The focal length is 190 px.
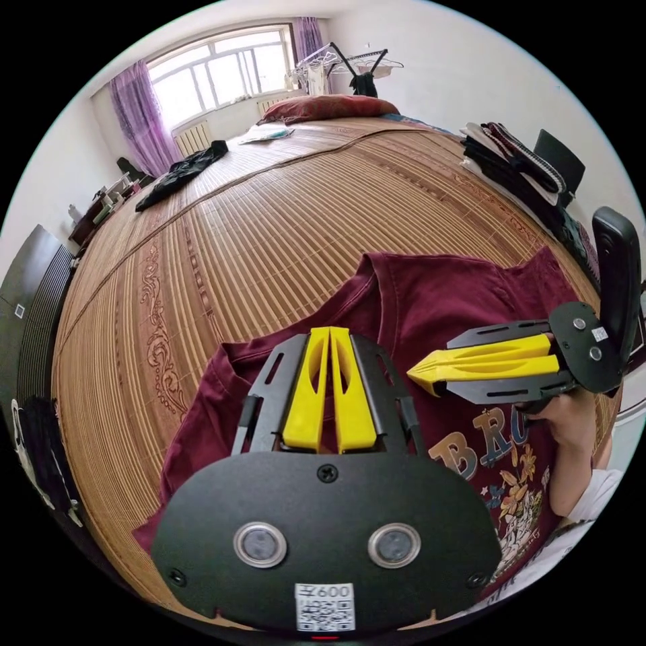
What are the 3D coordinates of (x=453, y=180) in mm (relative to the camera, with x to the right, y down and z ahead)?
(313, -361, 314)

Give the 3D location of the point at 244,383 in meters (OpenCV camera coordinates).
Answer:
(-0.082, 0.056, 0.178)

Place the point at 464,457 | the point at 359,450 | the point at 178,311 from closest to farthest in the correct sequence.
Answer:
the point at 359,450 → the point at 464,457 → the point at 178,311

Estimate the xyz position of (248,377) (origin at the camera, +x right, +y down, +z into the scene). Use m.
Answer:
(-0.083, 0.053, 0.192)

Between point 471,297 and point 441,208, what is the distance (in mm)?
214

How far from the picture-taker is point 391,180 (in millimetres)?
338

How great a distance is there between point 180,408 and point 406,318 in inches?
11.68

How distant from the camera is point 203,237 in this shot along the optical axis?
0.290 m

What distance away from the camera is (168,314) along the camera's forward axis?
0.232 m

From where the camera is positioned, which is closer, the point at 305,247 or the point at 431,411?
the point at 431,411

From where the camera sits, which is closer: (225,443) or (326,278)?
(225,443)

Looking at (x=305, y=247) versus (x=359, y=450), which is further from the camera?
(x=305, y=247)

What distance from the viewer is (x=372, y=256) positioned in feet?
0.744

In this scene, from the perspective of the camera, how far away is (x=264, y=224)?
28.7 cm

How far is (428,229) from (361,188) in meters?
0.162

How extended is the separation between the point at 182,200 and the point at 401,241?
0.608 metres

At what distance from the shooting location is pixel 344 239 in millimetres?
263

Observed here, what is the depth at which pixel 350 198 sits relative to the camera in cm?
30.7

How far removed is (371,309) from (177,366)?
10.17 inches

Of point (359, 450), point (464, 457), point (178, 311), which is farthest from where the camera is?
point (178, 311)

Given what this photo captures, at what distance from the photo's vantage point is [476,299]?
215 millimetres

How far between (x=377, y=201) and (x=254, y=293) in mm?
279

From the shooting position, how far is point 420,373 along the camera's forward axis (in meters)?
0.171
